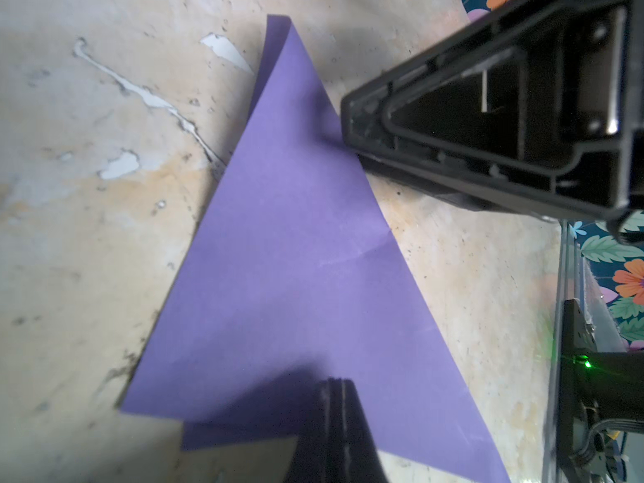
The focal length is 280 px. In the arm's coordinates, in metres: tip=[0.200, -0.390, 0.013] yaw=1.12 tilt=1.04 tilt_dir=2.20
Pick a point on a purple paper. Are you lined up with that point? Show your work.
Purple paper: pixel (295, 304)
Spot straight below the gripper: (327, 390)
Gap right in the picture ≈ -0.018 m
Gap up in the picture ≈ 0.027 m
Picture right, in the arm's axes = (cos(yaw), sin(yaw)) = (cos(1.12), sin(1.12)) = (0.436, 0.900)
Picture up, in the arm's axes = (-sin(yaw), cos(yaw)) = (-0.900, 0.436)
Move = gap right × picture right + gap up × picture up = -0.018 × (0.436, 0.900) + 0.027 × (-0.900, 0.436) = (-0.032, -0.004) m
Target = tip + move = (0.200, -0.390) + (-0.032, -0.004) = (0.168, -0.394) m
Distance to move = √((-0.032)² + (-0.004)²) = 0.032 m
Lined up (within 0.02 m)? 0.032 ≥ 0.02, so no
